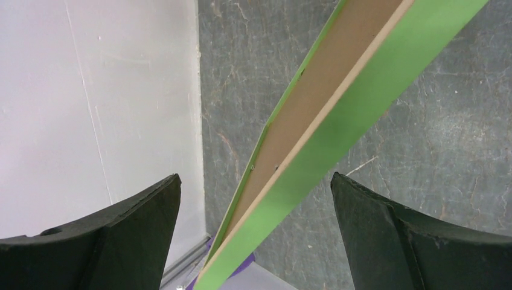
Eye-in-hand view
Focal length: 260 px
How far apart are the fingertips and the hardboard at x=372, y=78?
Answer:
~7.9 cm.
